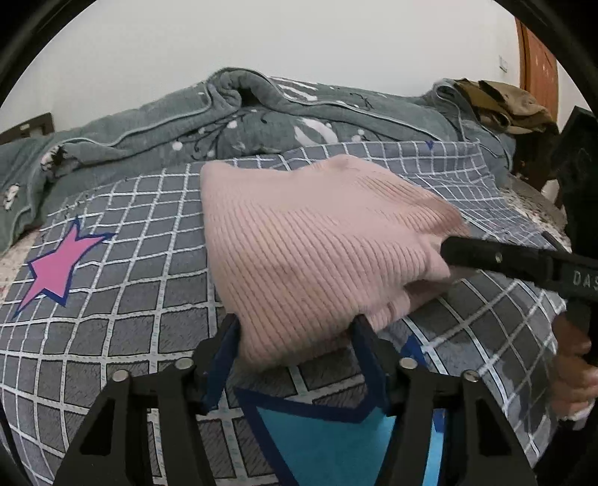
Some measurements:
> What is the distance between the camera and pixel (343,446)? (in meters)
About 0.083 meters.
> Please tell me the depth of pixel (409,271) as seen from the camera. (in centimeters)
About 11.7 centimeters.
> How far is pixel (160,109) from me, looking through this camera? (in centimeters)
About 34.3 centimeters.
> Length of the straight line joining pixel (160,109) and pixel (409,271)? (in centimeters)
About 52.5 centimeters.
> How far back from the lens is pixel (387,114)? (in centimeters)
About 42.9 centimeters.
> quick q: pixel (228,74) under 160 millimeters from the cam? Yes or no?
No.
